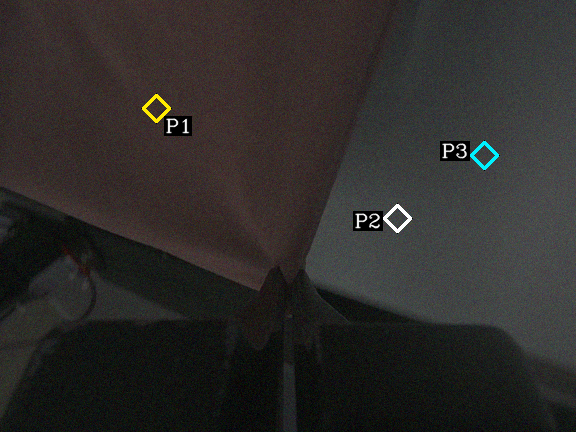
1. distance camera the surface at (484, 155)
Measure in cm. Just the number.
16.4
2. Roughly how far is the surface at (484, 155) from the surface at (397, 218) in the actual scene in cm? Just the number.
6.8
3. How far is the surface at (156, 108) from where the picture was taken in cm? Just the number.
21.1
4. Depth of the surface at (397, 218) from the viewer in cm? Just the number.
21.9
